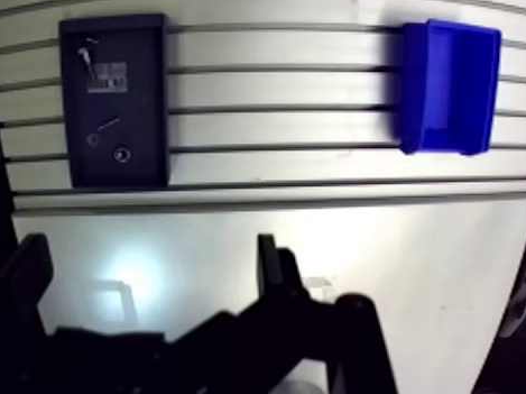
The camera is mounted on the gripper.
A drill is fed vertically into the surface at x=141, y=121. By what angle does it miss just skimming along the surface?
89°.

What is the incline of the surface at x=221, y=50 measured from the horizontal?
0°.

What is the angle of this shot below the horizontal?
68°.

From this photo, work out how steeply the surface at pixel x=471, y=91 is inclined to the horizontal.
85°.

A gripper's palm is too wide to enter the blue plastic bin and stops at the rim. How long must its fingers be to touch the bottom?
7.3 centimetres.

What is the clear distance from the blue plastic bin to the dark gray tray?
28.1 centimetres.

